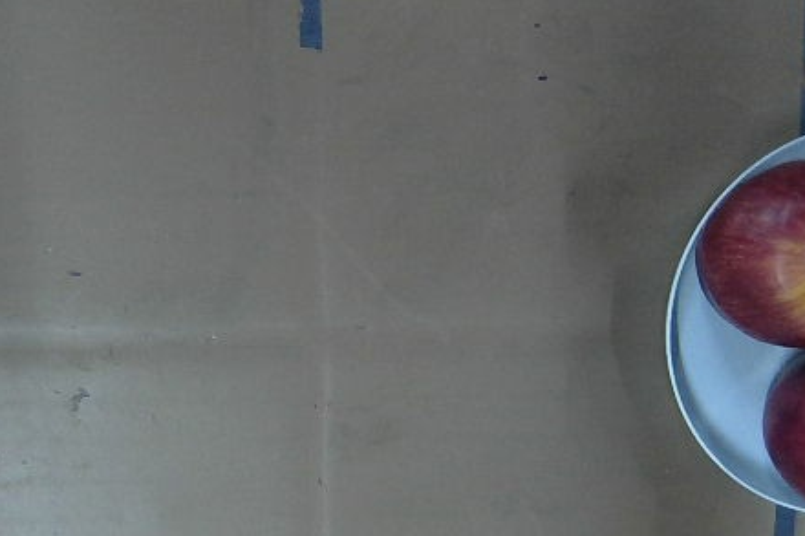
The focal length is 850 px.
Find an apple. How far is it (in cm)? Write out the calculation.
Pixel: (783, 247)
Edge pixels: (783, 165), (783, 344)
Apparent size = 344 − 165 = 179 px
Physical size ≈ 7.5 cm
Depth = focal length × physical size / apparent size = 850 × 7.5 / 179 = 35.6 cm
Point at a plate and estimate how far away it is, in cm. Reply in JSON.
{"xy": [721, 370], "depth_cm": 40.5}
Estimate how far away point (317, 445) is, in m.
0.417
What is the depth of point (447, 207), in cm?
40.2
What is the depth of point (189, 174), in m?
0.399
